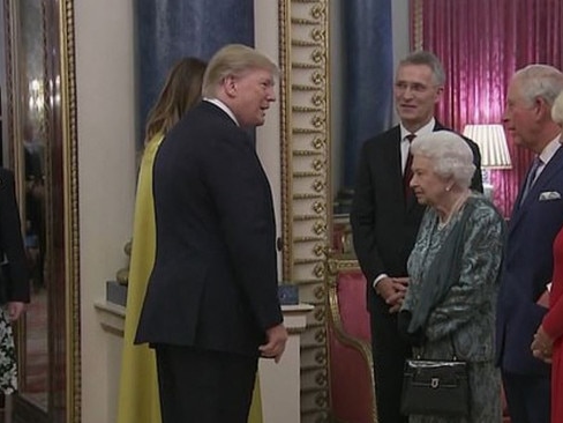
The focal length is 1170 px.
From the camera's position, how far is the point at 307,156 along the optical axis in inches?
222

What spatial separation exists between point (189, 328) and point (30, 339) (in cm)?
260

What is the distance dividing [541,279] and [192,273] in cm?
100

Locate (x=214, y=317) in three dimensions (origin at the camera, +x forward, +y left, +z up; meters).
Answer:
(3.34, 0.19, -0.30)

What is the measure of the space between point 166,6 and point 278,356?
191 centimetres

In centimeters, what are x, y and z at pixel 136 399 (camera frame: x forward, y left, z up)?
(415, 51, -66)

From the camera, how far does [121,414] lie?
164 inches

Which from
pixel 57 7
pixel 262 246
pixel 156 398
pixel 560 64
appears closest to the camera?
pixel 262 246

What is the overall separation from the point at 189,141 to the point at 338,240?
2708 mm

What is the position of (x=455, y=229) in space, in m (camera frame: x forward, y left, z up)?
(3.68, -0.55, -0.06)

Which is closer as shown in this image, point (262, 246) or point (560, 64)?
point (262, 246)

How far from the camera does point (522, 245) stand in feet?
11.0

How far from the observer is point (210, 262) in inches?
131

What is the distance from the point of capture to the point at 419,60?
4.24 meters

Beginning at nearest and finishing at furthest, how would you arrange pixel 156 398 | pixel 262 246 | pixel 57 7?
1. pixel 262 246
2. pixel 156 398
3. pixel 57 7

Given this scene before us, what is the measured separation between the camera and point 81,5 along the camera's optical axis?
4981 millimetres

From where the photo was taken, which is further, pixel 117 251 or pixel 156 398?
pixel 117 251

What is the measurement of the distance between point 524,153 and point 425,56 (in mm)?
3998

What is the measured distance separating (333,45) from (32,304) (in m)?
2.24

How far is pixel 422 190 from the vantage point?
12.3ft

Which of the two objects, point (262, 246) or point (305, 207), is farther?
point (305, 207)

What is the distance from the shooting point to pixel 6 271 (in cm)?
489

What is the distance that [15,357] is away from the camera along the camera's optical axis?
17.5 feet
